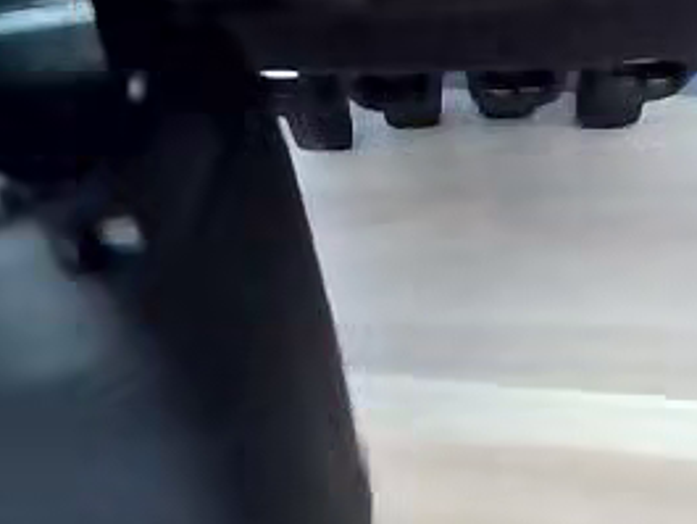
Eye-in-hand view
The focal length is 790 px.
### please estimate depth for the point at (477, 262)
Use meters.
0.170

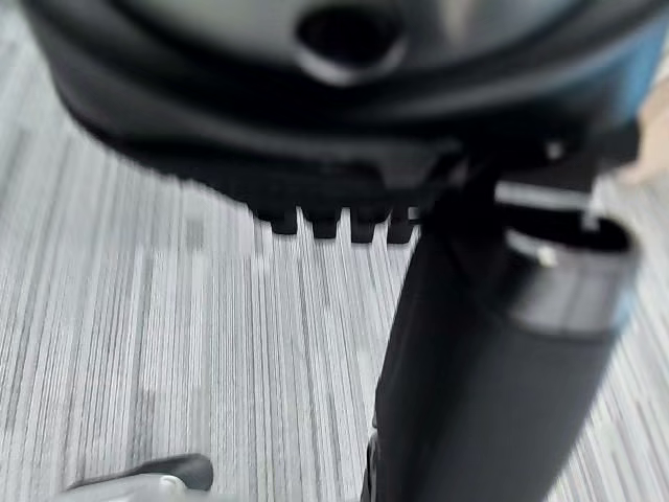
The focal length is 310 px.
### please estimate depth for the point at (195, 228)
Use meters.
0.615

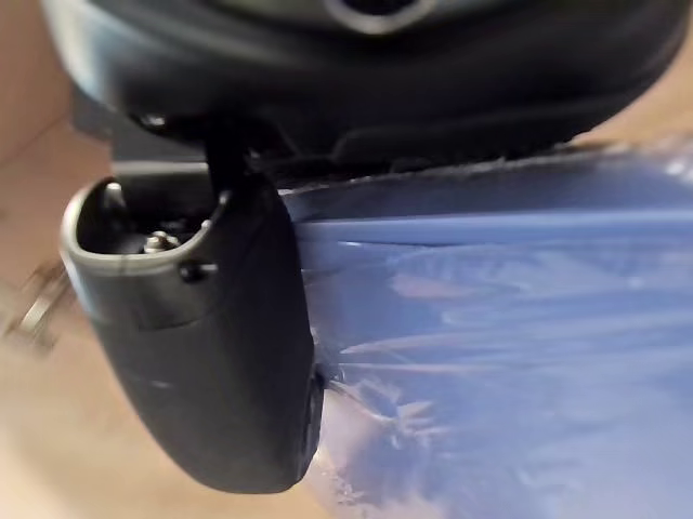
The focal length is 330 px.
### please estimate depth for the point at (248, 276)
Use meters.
0.057

